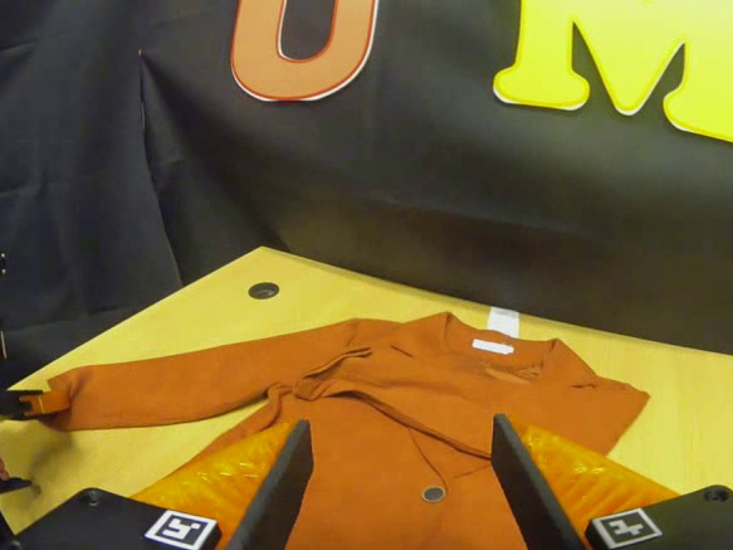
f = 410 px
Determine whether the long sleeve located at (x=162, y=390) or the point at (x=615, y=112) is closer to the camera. The point at (x=615, y=112)
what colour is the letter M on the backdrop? bright yellow
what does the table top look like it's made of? It looks like light wood or a wood-effect laminate.
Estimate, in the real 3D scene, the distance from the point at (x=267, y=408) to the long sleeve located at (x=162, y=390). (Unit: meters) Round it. ~0.15 m
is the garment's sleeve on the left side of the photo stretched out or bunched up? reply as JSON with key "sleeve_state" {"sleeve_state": "stretched out"}
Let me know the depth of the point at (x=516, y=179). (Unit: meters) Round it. ~0.46 m
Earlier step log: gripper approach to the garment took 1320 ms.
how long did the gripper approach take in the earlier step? The gripper approach took 1320 ms.
